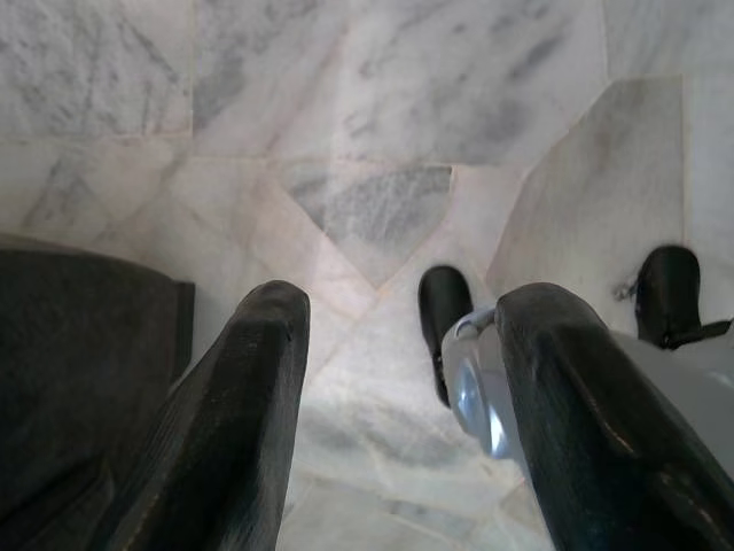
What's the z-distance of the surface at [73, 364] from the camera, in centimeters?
40.2 cm
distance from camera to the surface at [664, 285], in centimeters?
59.6 cm
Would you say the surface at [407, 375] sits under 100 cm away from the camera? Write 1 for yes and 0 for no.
1
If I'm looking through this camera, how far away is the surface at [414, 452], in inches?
26.1 in
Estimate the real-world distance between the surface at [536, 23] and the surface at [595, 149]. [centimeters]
17.8 cm
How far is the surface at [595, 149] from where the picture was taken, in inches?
23.5 in
